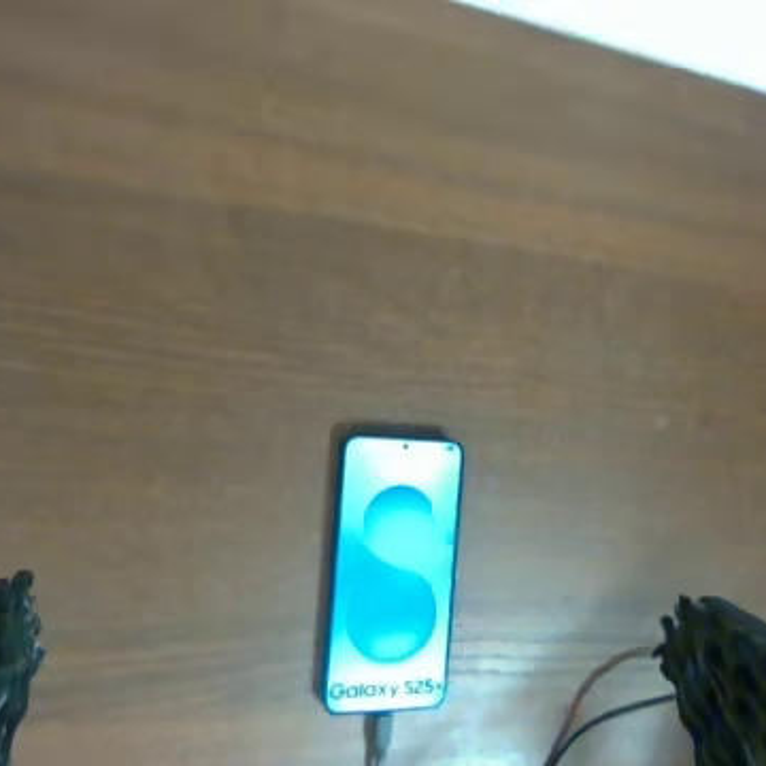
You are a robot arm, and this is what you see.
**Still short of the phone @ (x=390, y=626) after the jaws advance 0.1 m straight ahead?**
yes

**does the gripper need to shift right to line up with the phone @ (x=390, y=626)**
yes

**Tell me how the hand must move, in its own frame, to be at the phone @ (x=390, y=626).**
0.014 m right; 0.227 m down; 0.224 m forward

